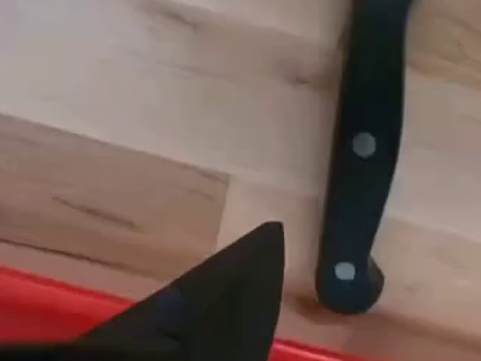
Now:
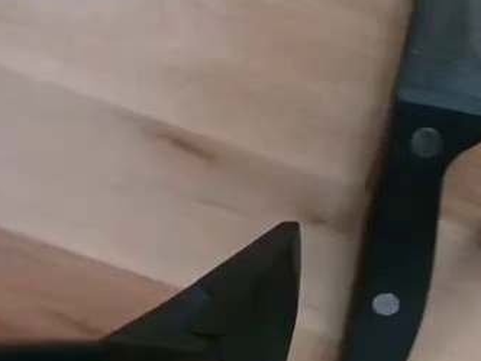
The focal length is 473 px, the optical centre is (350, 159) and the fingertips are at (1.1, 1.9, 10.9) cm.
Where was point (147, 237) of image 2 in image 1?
[144, 111]
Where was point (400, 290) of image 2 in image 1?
[376, 130]
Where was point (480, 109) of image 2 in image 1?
out of view
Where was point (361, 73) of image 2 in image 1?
out of view
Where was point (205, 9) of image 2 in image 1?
out of view
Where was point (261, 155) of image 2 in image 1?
[245, 20]
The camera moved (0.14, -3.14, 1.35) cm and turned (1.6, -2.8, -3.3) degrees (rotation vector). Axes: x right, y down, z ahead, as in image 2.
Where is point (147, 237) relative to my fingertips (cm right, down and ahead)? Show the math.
Match in image 1: (144, 111)
Lens distortion: small
Without the rotation = (144, 111) rotated by (-1.6, 2.8, 3.3) degrees = (174, 114)
Shift in y = 114 - 237 = -123 px
Pixels from centre = 114 - 159 = -45 px
Depth = (focal length * move down - pixels from centre * move ahead) / shift = (473 * (-3.14) - (-45) * 1.35) / (-123) = (-1485.22 - (-60.75)) / (-123) = -1424.47 / (-123) = 11.6 cm
Right of the camera = (x - centre x) * depth / focal length = (147 - 350) * 11.6 / 473 = -5.0 cm
Down from the camera = (y - centre y) * depth / focal length = (237 - 159) * 11.6 / 473 = 1.9 cm
From the fingertips = (right, down, depth) - fingertips = (-5.0, 1.9, 11.6) - (1.1, 1.9, 10.9) = (-6.1, 0.0, 0.7) cm
Would closing now pinch that exact spot? no
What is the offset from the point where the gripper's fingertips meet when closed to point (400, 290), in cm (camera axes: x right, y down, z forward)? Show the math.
Match in image 1: (376, 130)
Lens distortion: small
Without the rotation = (376, 130) rotated by (-1.6, 2.8, 3.3) degrees = (400, 145)
Shift in y = 145 - 290 = -145 px
Pixels from centre = 145 - 159 = -14 px
Depth = (focal length * move down - pixels from centre * move ahead) / shift = (473 * (-3.14) - (-14) * 1.35) / (-145) = (-1485.22 - (-18.9)) / (-145) = -1466.32 / (-145) = 10.1 cm
Right of the camera = (x - centre x) * depth / focal length = (400 - 350) * 10.1 / 473 = 1.1 cm
Down from the camera = (y - centre y) * depth / focal length = (290 - 159) * 10.1 / 473 = 2.8 cm
From the fingertips = (right, down, depth) - fingertips = (1.1, 2.8, 10.1) - (1.1, 1.9, 10.9) = (0.0, 0.9, -0.8) cm
Would closing now pinch that exact spot? yes
